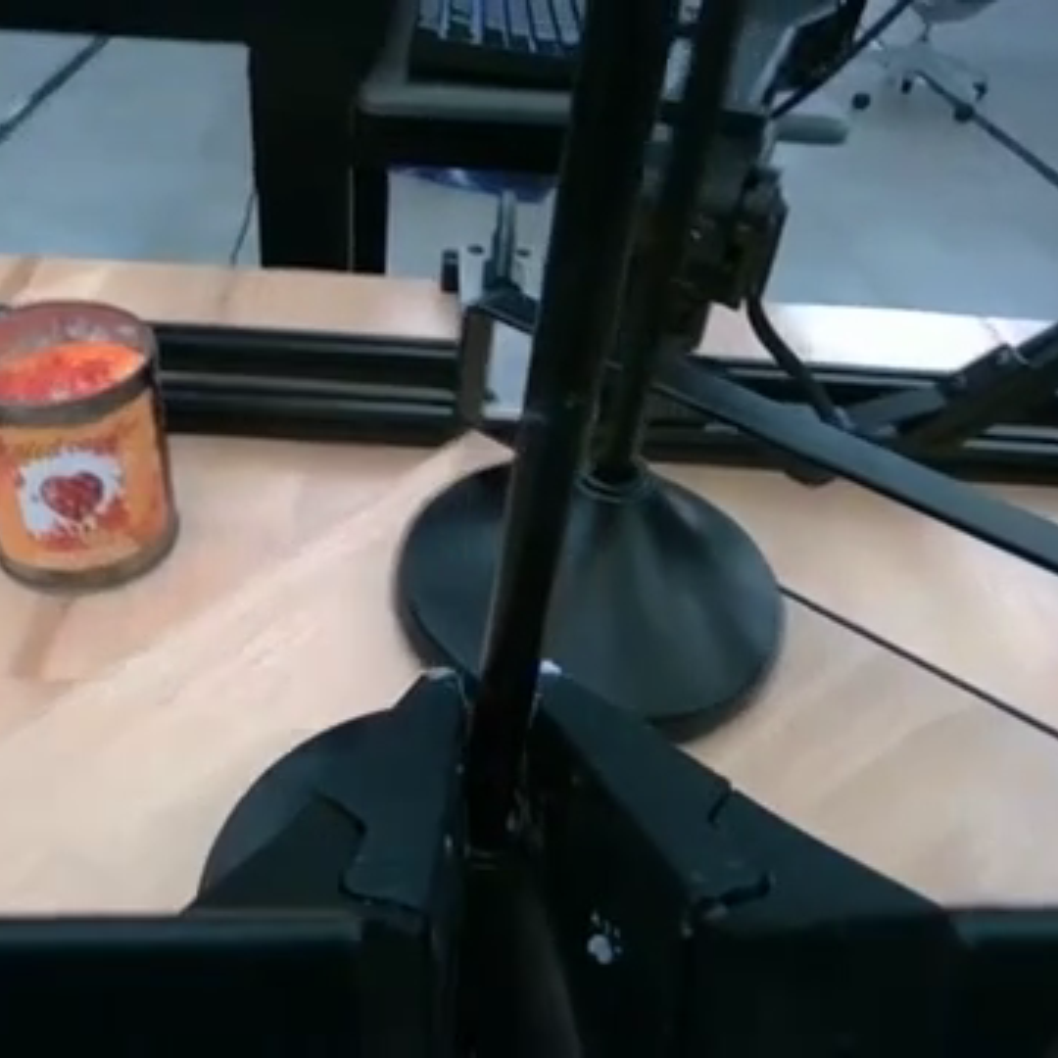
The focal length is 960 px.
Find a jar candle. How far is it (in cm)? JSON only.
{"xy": [60, 442], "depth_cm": 33.3}
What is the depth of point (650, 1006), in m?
0.066
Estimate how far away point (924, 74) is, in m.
3.791
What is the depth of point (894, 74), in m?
3.861
